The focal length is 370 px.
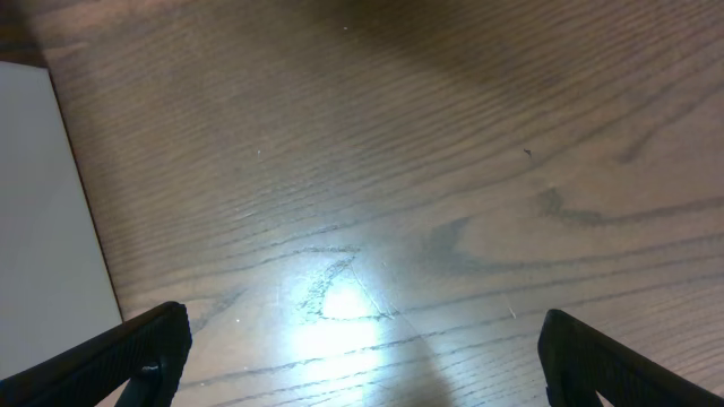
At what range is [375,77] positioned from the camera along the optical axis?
0.725ft

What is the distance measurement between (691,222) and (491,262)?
127 millimetres

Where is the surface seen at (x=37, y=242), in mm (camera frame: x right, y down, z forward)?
(-178, 23, 202)

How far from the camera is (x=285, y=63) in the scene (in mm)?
221

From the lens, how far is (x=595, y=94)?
0.713 ft

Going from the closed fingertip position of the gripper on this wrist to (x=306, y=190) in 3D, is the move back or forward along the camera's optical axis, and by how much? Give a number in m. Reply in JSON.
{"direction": "forward", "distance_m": 0.141}

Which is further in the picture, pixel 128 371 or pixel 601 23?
pixel 601 23

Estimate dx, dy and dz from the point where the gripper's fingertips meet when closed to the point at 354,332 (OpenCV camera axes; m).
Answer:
(-0.003, 0.056, 0.160)

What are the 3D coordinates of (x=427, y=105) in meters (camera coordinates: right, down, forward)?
(0.041, -0.058, 0.223)

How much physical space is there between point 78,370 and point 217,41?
20.6cm

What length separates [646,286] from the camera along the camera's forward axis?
0.24 metres

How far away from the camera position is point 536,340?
250 millimetres

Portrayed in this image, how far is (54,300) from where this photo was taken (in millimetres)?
212

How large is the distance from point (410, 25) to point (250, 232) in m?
0.16

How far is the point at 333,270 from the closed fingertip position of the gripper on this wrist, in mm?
153

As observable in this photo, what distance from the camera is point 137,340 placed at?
75mm

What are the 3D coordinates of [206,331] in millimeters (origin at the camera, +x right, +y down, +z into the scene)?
(-108, 92, 259)

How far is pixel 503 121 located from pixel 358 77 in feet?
0.30

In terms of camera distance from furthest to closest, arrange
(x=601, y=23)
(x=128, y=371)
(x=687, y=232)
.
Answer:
(x=687, y=232) > (x=601, y=23) > (x=128, y=371)

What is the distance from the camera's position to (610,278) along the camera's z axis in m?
0.24

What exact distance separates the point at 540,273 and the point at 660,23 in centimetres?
16.2

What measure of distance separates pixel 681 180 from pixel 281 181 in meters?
0.25

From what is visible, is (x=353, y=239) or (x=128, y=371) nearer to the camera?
(x=128, y=371)

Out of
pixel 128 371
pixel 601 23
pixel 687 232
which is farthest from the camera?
pixel 687 232

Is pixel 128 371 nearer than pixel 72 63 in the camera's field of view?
Yes

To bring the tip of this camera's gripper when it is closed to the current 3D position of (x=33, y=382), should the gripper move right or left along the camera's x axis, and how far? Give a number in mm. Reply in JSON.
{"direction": "left", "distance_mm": 50}

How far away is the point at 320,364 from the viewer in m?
0.26
